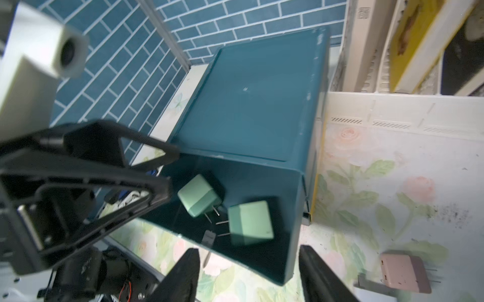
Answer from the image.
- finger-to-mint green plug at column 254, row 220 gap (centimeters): 9.3
